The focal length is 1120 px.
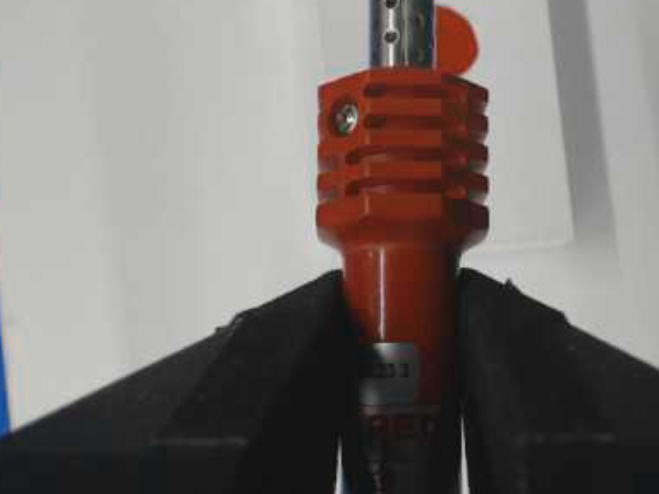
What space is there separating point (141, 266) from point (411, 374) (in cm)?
14.3

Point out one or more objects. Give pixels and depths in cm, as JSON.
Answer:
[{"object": "soldering iron", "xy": [402, 177], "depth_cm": 14.6}]

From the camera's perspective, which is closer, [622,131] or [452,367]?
[452,367]

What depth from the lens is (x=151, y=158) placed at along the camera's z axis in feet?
0.918

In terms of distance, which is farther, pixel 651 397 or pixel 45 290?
pixel 45 290

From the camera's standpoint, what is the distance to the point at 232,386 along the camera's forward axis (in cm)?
9.7

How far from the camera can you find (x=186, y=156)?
28.0cm

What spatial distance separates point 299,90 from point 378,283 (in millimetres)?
142

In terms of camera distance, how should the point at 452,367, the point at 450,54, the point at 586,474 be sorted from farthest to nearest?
the point at 450,54 → the point at 452,367 → the point at 586,474

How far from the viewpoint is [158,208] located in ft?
0.912

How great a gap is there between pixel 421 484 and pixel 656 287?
5.91 inches

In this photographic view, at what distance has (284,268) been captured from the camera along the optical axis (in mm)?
275

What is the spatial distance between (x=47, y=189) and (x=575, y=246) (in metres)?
0.131

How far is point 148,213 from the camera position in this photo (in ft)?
0.912

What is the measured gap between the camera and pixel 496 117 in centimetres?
26.5

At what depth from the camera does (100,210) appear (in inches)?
10.95

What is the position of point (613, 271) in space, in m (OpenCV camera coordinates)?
(0.071, 0.006, 0.274)

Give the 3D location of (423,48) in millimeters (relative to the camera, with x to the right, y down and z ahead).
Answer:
(13, -28, 156)
